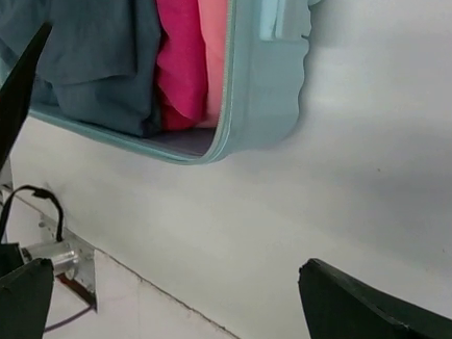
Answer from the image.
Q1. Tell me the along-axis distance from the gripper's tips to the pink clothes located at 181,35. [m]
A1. around 0.222 metres

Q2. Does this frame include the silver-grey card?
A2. no

